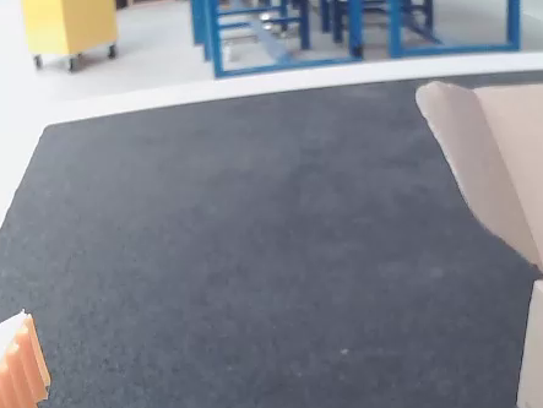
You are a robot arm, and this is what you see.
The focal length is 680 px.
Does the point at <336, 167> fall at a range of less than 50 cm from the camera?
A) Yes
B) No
B)
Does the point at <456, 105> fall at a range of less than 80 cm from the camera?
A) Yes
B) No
A)
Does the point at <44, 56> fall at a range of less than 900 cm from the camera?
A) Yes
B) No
A)
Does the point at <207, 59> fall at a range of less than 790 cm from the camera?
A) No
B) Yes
B)
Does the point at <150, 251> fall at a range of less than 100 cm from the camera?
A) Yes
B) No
A)
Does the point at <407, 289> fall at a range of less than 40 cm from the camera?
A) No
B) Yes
A)
